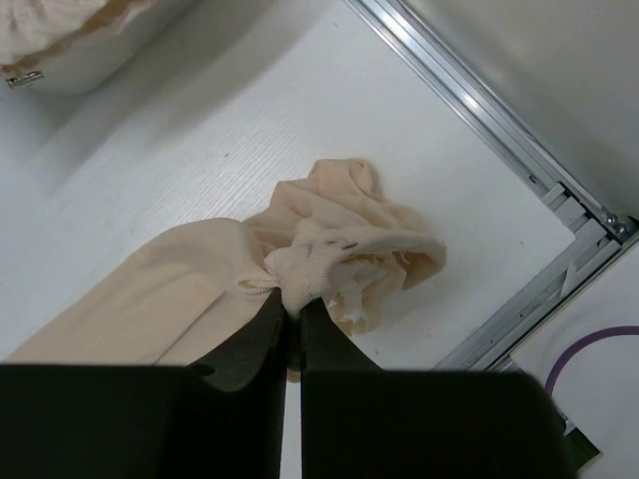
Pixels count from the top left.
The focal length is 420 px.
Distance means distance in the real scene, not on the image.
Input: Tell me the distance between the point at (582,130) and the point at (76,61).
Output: Approximately 462 mm.
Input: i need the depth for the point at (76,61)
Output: Somewhere near 361 mm.
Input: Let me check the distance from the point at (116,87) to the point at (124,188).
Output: Just about 106 mm.
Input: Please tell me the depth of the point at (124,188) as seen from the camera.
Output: Close to 436 mm.
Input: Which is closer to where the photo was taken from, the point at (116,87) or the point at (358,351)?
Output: The point at (358,351).
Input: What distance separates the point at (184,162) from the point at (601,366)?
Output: Just about 457 mm.
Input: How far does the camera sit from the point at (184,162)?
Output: The point at (184,162) sits about 432 mm away.
